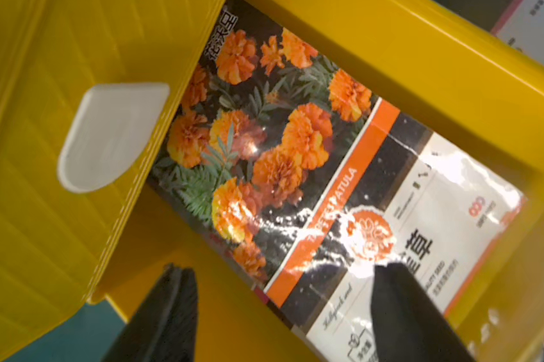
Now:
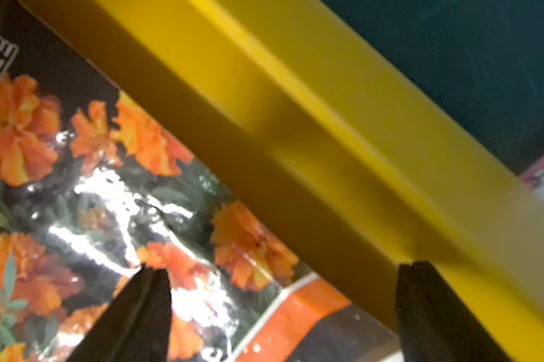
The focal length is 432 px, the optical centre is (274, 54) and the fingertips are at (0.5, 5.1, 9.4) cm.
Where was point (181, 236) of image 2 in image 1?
[314, 99]
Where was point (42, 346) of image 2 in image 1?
[246, 177]
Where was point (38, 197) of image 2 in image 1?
[245, 89]
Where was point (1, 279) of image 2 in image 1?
[226, 139]
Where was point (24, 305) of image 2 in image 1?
[236, 154]
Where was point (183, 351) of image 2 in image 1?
[318, 165]
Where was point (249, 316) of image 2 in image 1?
[351, 137]
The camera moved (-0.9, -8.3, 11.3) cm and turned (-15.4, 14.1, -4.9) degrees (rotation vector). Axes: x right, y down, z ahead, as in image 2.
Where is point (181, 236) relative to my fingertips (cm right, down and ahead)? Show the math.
Same point in image 1: (314, 99)
Lens distortion: small
Without the rotation = (314, 99) rotated by (15.4, -14.1, 4.9) degrees = (207, -20)
Disparity in y = -20 − 236 = -256 px
Pixels from centre = -20 − 54 = -74 px
Depth = (focal length × move down − pixels from centre × move ahead) ÷ disparity = (432 × (-8.3) − (-74) × 11.3) ÷ (-256) = (-3585.6 − (-836.2)) ÷ (-256) = -2749.4 ÷ (-256) = 10.7 cm
Right of the camera ≈ -2.3 cm
Down from the camera ≈ 4.2 cm
From the fingertips = (right, down, depth) − fingertips = (-2.3, 4.2, 10.7) − (0.5, 5.1, 9.4) = (-2.8, -0.9, 1.3) cm
Would the fingertips close on that exact spot? maybe
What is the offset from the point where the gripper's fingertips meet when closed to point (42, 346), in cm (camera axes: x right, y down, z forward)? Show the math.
Same point in image 1: (246, 177)
Lens distortion: small
Without the rotation = (246, 177) rotated by (15.4, -14.1, 4.9) degrees = (132, 53)
Disparity in y = 53 − 346 = -293 px
Pixels from centre = 53 − 54 = -1 px
Depth = (focal length × move down − pixels from centre × move ahead) ÷ disparity = (432 × (-8.3) − (-1) × 11.3) ÷ (-293) = (-3585.6 − (-11.3)) ÷ (-293) = -3574.3 ÷ (-293) = 12.2 cm
Right of the camera ≈ -6.6 cm
Down from the camera ≈ 7.8 cm
From the fingertips = (right, down, depth) − fingertips = (-6.6, 7.8, 12.2) − (0.5, 5.1, 9.4) = (-7.1, 2.7, 2.8) cm
Would the fingertips close on that exact spot? no
